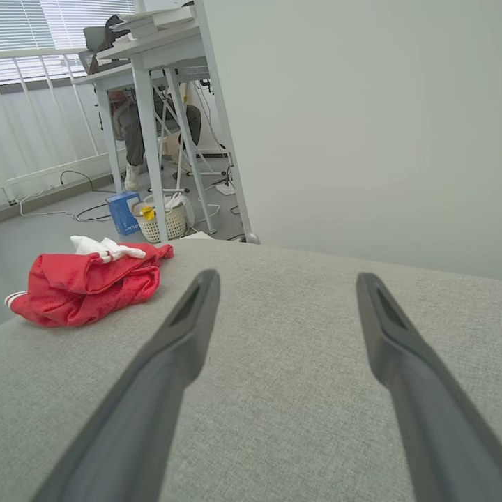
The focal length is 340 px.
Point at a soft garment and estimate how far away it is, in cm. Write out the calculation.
Location: (82, 286)
Opposite edges: (86, 254), (94, 321)
Span in the image = sqrt((94 - 86)^2 + (321 - 254)^2) = 67 px
True span ≈ 7.6 cm
Depth = focal length * true span / span in the image = 340 * 7.6 / 67 = 38.6 cm
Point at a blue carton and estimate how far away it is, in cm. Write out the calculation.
Location: (123, 201)
Opposite edges: (121, 193), (134, 232)
Span in the image = sqrt((134 - 121)^2 + (232 - 193)^2) = 41 px
True span ≈ 19.2 cm
Depth = focal length * true span / span in the image = 340 * 19.2 / 41 = 159.2 cm
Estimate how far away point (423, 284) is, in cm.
35.9
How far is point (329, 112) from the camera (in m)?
0.59
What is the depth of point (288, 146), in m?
0.67
